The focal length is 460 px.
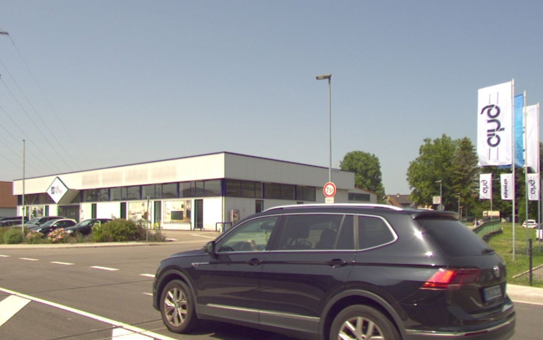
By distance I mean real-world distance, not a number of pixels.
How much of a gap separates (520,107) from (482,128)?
3232 mm

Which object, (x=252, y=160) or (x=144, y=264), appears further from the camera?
(x=252, y=160)

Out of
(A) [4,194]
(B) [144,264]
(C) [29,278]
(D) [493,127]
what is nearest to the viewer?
(C) [29,278]

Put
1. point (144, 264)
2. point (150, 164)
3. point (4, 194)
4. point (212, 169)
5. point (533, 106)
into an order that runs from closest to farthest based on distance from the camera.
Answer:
point (144, 264) < point (533, 106) < point (212, 169) < point (150, 164) < point (4, 194)

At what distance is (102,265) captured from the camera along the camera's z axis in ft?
47.0

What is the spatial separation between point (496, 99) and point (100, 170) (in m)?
41.2

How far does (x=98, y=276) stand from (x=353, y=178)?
4548 cm

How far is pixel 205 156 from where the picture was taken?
39681 mm

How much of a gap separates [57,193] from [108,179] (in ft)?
32.4

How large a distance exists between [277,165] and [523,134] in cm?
2367

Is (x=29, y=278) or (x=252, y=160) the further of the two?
(x=252, y=160)

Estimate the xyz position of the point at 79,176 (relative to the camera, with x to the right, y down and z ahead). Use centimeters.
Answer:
(-2263, 73, 5332)

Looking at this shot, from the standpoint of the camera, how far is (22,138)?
2934 centimetres

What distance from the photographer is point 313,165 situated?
48.3 m

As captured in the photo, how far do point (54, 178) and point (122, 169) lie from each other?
15509 mm

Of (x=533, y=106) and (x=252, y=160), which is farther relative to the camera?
(x=252, y=160)

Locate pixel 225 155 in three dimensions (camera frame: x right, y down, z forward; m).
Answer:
(-3.84, -1.16, 38.38)

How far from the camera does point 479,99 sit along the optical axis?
2223 cm

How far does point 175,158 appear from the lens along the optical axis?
42.2 m

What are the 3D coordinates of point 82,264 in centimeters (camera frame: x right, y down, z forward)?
(-606, 294, 1436)

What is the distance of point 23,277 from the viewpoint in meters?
10.8

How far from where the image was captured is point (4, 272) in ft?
39.0

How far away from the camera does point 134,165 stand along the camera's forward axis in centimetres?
4629
